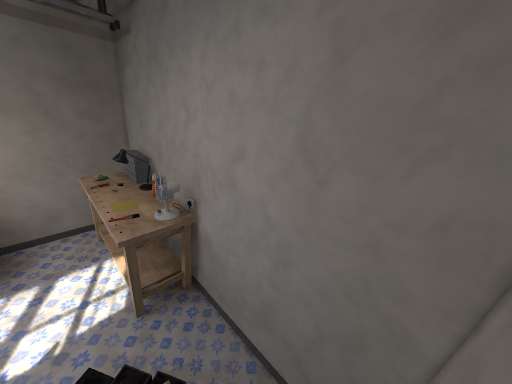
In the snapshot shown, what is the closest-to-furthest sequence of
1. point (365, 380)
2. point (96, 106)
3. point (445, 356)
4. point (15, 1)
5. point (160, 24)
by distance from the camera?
point (445, 356) → point (365, 380) → point (160, 24) → point (15, 1) → point (96, 106)

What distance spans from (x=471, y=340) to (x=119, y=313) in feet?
7.74

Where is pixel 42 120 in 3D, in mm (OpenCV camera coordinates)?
(-2259, -756, 2138)

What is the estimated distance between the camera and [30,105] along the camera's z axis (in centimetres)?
204.4

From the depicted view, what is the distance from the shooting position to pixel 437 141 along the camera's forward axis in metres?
0.64

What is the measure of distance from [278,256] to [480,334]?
2.719ft

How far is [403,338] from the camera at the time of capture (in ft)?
2.73

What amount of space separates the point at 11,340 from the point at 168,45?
258.8 cm

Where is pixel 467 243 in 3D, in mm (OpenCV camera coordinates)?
(669, 163, 639)

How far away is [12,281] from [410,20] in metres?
3.50

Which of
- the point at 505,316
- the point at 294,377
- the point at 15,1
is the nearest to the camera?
the point at 505,316

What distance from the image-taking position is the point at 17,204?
2.23m

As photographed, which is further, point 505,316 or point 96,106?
point 96,106

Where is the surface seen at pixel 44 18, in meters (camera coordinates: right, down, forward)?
(-2.007, -1.646, 1.918)

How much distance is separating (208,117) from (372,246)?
1258 mm

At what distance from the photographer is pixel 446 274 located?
27.25 inches

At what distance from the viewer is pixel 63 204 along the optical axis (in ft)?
8.24

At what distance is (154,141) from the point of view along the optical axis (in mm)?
2171

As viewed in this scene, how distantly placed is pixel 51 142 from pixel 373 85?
3096mm

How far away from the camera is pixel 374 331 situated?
914 mm

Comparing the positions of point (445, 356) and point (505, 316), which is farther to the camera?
point (445, 356)

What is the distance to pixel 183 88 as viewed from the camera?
1568 mm

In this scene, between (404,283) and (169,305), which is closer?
(404,283)
